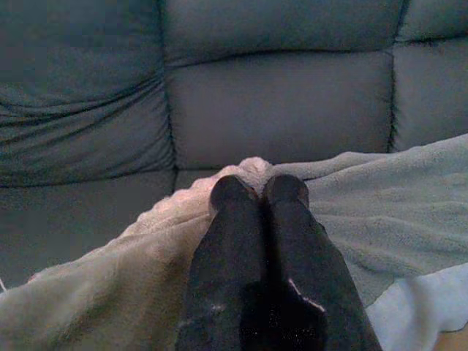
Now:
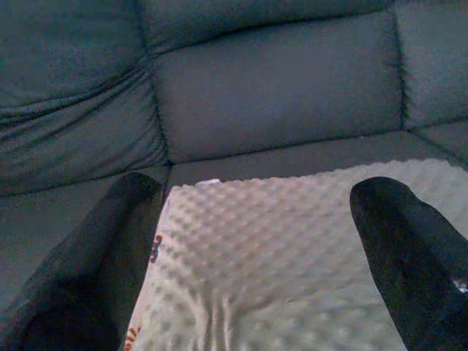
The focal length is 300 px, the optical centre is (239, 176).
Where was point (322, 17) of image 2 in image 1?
[327, 50]
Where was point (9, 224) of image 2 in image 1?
[28, 215]
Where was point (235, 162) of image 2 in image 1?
hidden
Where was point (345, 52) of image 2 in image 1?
[345, 84]
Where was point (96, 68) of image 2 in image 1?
[117, 77]
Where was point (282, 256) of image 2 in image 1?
hidden
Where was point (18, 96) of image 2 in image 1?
[43, 97]
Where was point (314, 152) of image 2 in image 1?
hidden
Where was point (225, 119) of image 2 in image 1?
[231, 134]
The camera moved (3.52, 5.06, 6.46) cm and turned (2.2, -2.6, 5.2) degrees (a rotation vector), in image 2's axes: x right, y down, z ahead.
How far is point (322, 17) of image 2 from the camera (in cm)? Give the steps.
Match in image 1: (327, 50)
Lens distortion: small
Corrected for the turn = (327, 50) rotated by (-2.2, 2.6, -5.2) degrees = (329, 54)
Parallax in y = 54 − 17 = 37 px
Pixels from centre = 54 − 176 = -122 px
Depth = (focal length × move down − pixels from centre × move ahead) ÷ parallax = (300 × 5.06 − (-122) × 6.46) ÷ 37 = (1518 − (-788.12)) ÷ 37 = 2306.12 ÷ 37 = 62.3 cm
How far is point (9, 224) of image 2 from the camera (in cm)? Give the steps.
Match in image 1: (28, 215)
Lens distortion: small
Corrected for the turn = (28, 215) rotated by (-2.2, 2.6, -5.2) degrees = (51, 243)
Parallax in x = 51 − 9 = 42 px
Pixels from centre = 51 − 239 = -188 px
Depth = (focal length × move right − pixels from centre × move ahead) ÷ parallax = (300 × 3.52 − (-188) × 6.46) ÷ 42 = (1056 − (-1214.48)) ÷ 42 = 2270.48 ÷ 42 = 54.1 cm
